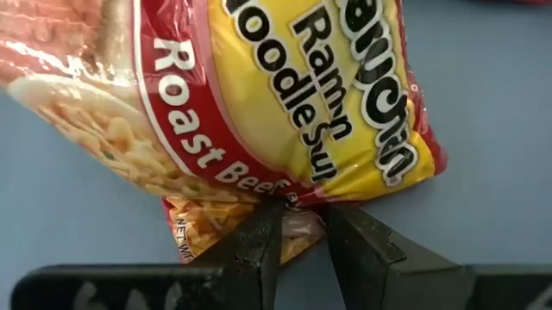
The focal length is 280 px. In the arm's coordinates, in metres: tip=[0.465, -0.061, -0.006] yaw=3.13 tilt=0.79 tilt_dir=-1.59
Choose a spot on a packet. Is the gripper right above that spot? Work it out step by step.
Packet: pixel (238, 100)
Spot straight below the gripper: (304, 206)
Gap right in the image: about -0.019 m
Gap up in the image: about 0.010 m
Image right, in the arm's axes = (cos(yaw), sin(yaw)) = (cos(3.13), sin(3.13)) = (-1.000, 0.012)
Image up, in the arm's axes = (-sin(yaw), cos(yaw)) = (-0.012, -1.000)
Move = gap right * image right + gap up * image up = -0.019 * (-1.000, 0.012) + 0.010 * (-0.012, -1.000) = (0.019, -0.010) m
Target = tip + move = (0.465, -0.061) + (0.019, -0.010) = (0.484, -0.071) m
Length of the move = sqrt(0.019^2 + (-0.010)^2) = 0.021 m
Lined up (within 0.02 m)? 0.021 >= 0.02, so no
